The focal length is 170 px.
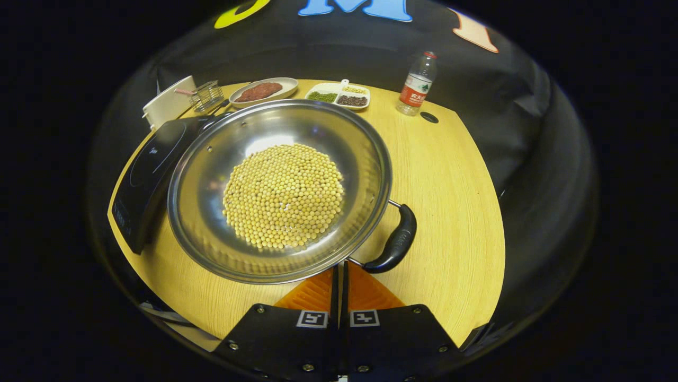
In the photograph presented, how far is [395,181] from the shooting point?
253mm

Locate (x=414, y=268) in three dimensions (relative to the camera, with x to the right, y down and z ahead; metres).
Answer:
(0.094, 0.106, 0.182)

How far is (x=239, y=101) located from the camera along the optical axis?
1.090 feet

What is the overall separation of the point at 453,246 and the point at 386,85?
544mm

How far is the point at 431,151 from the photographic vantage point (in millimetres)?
300

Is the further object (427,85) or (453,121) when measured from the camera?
(453,121)

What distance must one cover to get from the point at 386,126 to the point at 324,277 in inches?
13.31

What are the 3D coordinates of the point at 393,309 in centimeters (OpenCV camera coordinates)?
(2.8, 6.7, 6.6)

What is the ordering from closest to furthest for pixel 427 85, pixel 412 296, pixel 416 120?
pixel 412 296
pixel 427 85
pixel 416 120

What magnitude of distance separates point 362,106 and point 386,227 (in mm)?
297

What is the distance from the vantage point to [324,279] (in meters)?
0.11

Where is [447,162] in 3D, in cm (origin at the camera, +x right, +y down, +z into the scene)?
(21.7, -7.4, 28.9)

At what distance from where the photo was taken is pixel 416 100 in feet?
1.05

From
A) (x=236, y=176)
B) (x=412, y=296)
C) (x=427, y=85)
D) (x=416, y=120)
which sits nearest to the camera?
(x=412, y=296)

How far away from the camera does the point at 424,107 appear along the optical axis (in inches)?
16.09

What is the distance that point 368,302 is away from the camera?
3.18 inches

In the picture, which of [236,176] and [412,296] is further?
[236,176]

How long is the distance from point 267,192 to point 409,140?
0.934 feet

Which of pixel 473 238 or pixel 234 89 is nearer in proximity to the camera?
pixel 473 238

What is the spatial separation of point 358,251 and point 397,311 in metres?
0.13

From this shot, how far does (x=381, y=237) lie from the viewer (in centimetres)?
20.1

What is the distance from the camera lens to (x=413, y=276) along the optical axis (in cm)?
17.7

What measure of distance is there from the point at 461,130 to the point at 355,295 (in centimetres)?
53.4
